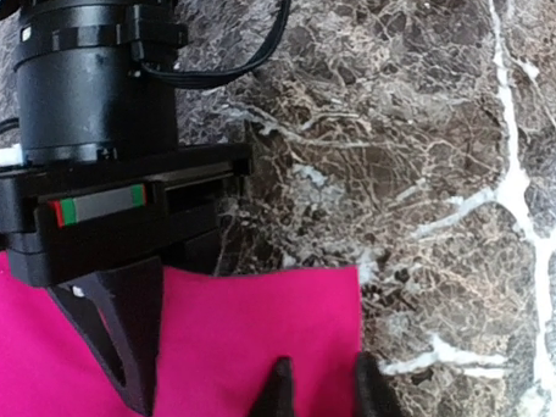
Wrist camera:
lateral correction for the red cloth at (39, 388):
left
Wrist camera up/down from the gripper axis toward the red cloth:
down
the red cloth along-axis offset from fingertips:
0.021 metres
